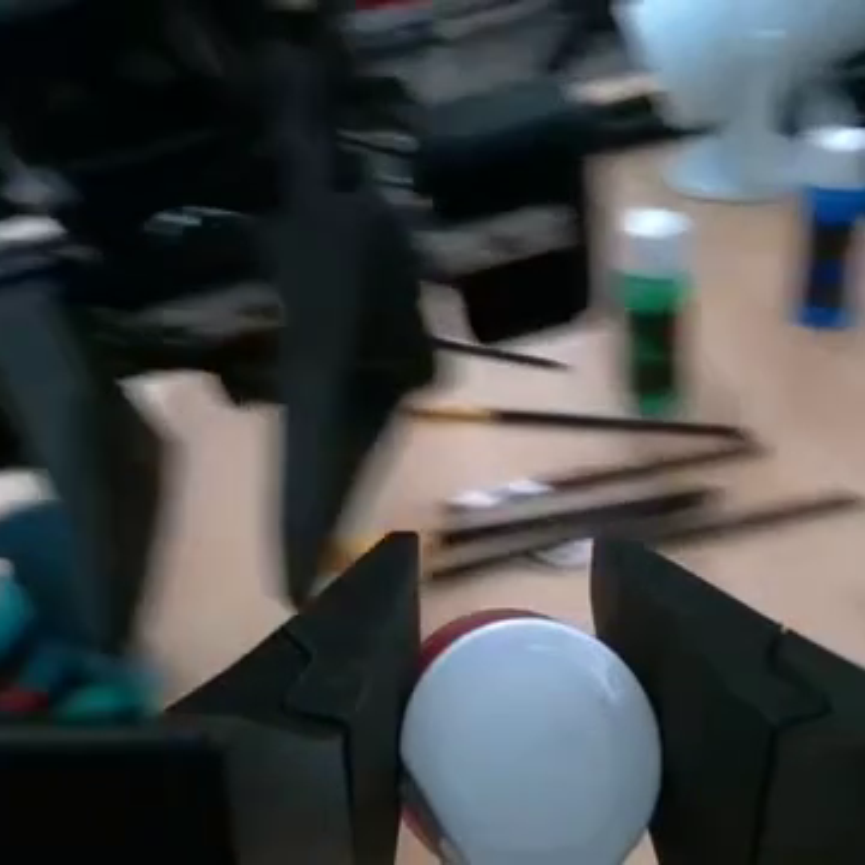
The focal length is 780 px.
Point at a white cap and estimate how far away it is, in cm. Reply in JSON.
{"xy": [532, 736], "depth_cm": 7.8}
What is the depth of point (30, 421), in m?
0.155
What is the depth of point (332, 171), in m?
0.160
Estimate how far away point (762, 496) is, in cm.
34.2
